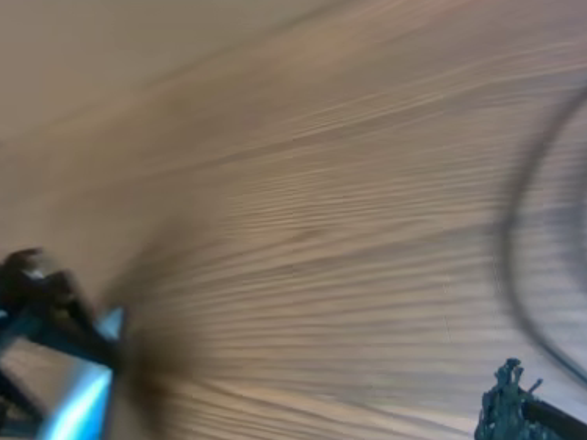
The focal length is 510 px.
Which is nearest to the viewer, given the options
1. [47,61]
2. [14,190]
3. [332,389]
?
[332,389]

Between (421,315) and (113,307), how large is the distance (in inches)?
11.93

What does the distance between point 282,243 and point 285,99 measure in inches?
6.13

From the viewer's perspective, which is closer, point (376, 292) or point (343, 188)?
point (376, 292)

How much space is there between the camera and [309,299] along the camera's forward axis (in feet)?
1.183

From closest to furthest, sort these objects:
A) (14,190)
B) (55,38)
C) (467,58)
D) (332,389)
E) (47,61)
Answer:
(332,389) < (467,58) < (55,38) < (47,61) < (14,190)

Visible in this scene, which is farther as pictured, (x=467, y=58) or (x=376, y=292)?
(x=467, y=58)

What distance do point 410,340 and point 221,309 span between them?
15.7cm

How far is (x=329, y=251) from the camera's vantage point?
37.0 cm

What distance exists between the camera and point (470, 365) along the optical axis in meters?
0.283

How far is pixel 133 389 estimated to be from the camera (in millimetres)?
412

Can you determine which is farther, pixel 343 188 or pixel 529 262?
pixel 343 188

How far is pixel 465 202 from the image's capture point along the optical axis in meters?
0.331

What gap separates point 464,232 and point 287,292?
128 mm

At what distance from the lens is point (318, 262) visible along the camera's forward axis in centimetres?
37.0

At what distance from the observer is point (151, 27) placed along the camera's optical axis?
1.924 ft

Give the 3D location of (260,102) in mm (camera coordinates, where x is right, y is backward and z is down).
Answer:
(-33, -501, -116)

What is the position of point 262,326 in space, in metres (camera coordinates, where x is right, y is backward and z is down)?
(-0.024, -0.371, 0.078)

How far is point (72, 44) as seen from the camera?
63.7cm

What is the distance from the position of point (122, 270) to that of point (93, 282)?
0.154 feet

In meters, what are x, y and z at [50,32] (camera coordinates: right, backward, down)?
(-0.312, -0.623, -0.242)

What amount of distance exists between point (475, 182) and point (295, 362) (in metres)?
0.164

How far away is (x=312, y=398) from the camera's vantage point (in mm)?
323
